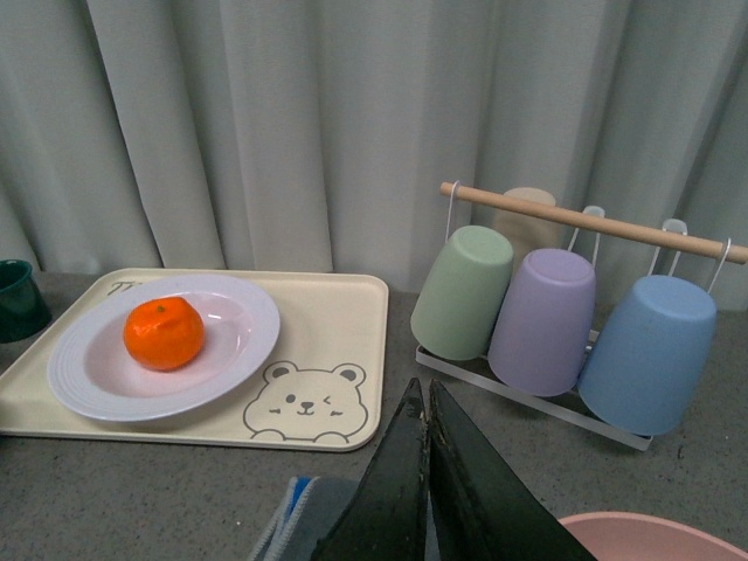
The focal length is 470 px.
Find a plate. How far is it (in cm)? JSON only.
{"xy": [97, 380], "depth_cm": 44.2}
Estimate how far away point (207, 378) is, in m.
0.46
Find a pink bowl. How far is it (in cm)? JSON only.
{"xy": [616, 537], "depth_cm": 24.9}
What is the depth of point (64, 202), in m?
0.59
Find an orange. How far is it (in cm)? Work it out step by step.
Location: (165, 330)
Opposite edges: (153, 301), (175, 367)
Span in the image = √((175 − 153)² + (367 − 301)²) = 70 px
Actual span ≈ 7.2 cm
Distance from the camera = focal length × actual span / span in the image = 470 × 7.2 / 70 = 48.3 cm
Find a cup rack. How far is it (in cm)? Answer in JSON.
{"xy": [567, 408], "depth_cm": 42.5}
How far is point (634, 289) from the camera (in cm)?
33.1
